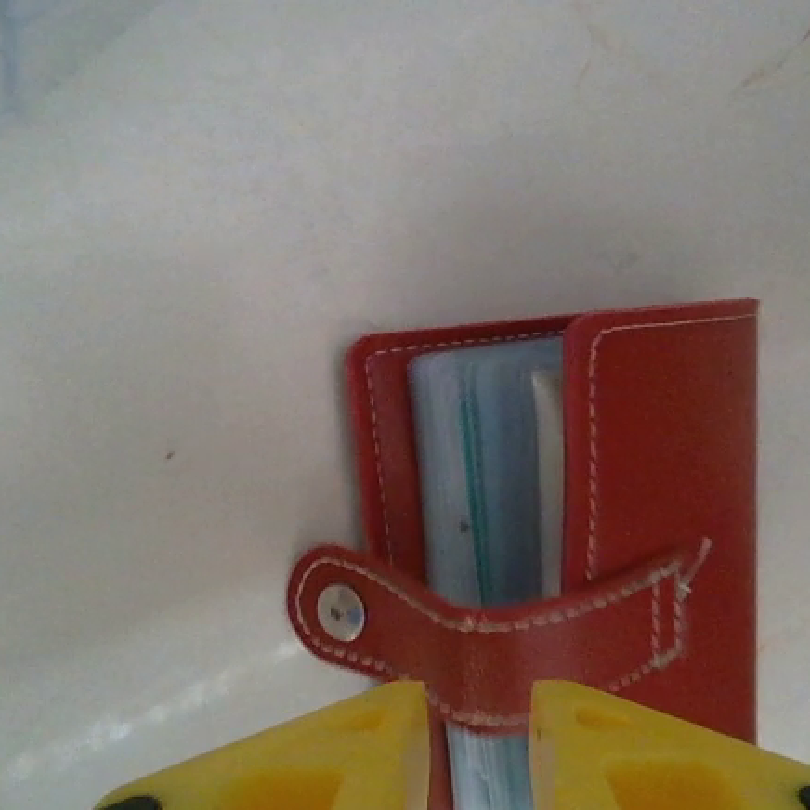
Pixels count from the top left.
the strap at <522, 623> less than 30 millimeters from the end effector fingertips
Answer yes or no. Answer: Yes
